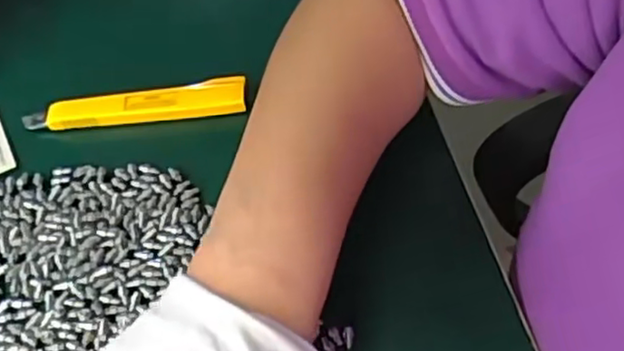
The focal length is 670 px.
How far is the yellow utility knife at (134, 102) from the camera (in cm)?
38.4
